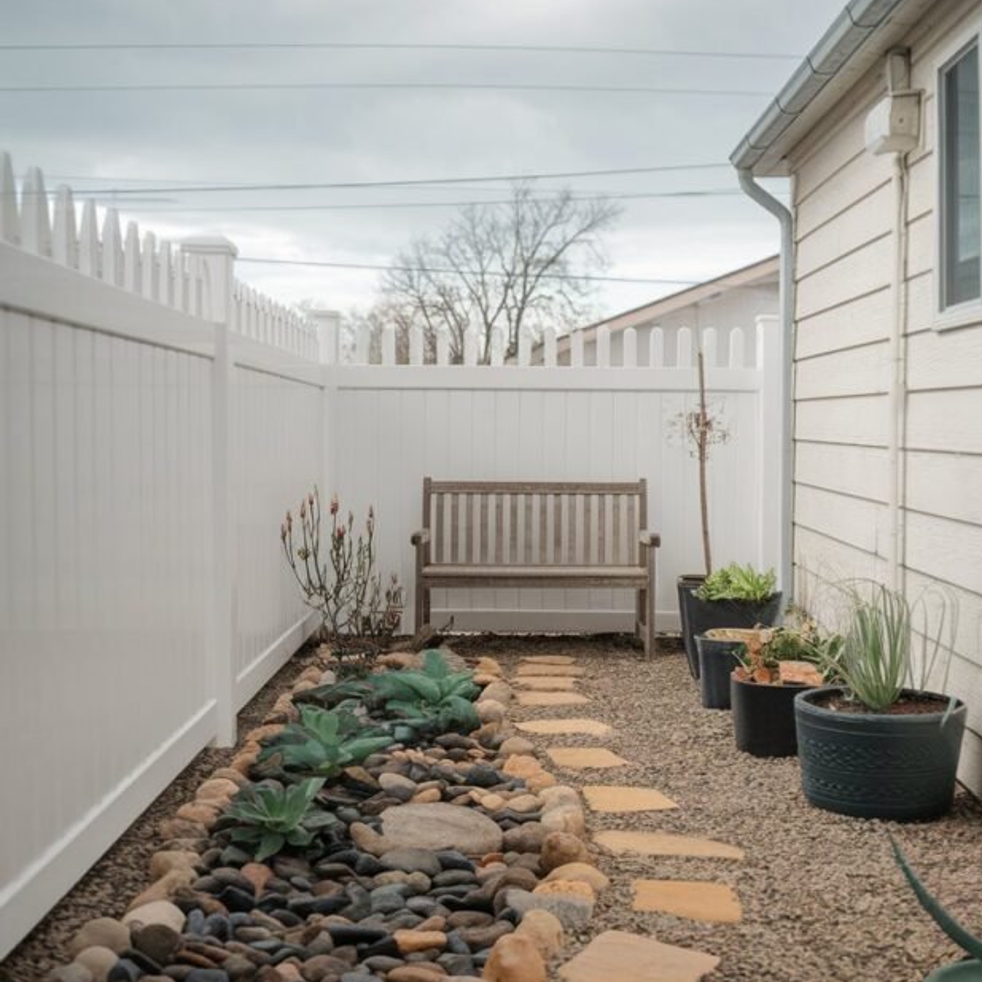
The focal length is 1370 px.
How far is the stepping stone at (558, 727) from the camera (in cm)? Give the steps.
Endpoints: (515, 725), (611, 728)
Real size ≈ 37.9 cm
Apparent size = √((611 − 515)² + (728 − 725)²) = 96 px
Distance from the camera = focal length × real size ÷ apparent size = 1370 × 37.9 ÷ 96 = 540.9 cm
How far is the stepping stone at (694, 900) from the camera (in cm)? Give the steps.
Endpoints: (632, 897), (741, 905)
Real size ≈ 26.5 cm
Apparent size = √((741 − 632)² + (905 − 897)²) = 109 px
Distance from the camera = focal length × real size ÷ apparent size = 1370 × 26.5 ÷ 109 = 333.1 cm
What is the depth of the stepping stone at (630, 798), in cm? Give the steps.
Endpoints: (584, 800), (672, 800)
Real size ≈ 27.6 cm
Apparent size = 672 − 584 = 88 px
Distance from the camera = focal length × real size ÷ apparent size = 1370 × 27.6 ÷ 88 = 429.7 cm
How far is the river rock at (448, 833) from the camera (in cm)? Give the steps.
Endpoints: (380, 824), (502, 833)
Real size ≈ 34.3 cm
Apparent size = √((502 − 380)² + (833 − 824)²) = 122 px
Distance from the camera = focal length × real size ÷ apparent size = 1370 × 34.3 ÷ 122 = 385.2 cm
